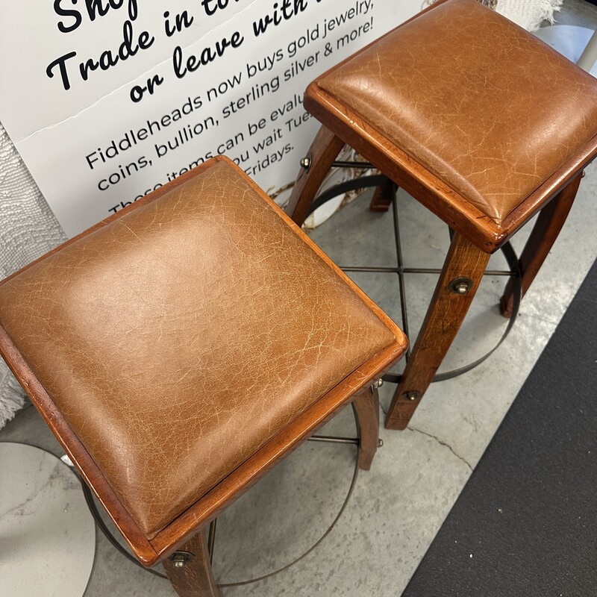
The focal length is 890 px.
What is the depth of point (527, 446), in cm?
172.9
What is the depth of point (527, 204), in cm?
123.0
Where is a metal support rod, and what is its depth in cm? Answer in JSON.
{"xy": [333, 439], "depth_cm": 161.1}
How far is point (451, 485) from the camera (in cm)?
168.2
